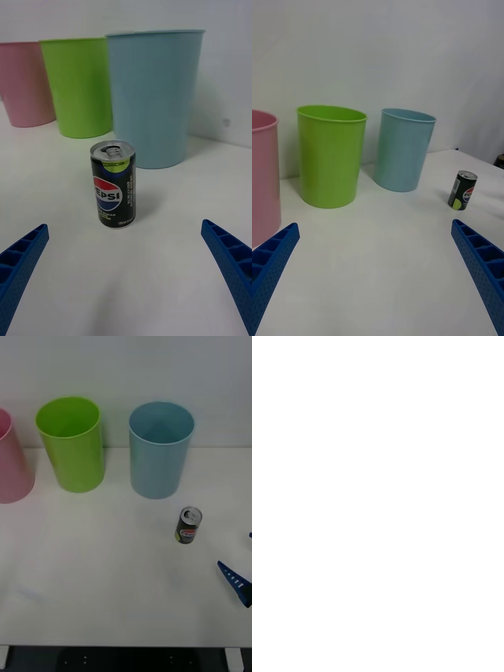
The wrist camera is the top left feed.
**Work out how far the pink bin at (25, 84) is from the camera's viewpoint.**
22.2 in.

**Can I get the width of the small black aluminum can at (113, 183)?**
2.0 in.

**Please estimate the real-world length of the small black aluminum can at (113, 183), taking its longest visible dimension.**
4.4 in.

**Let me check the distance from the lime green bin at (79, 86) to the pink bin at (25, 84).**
7.9 in.

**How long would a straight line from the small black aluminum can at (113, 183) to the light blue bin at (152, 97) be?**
6.6 in.

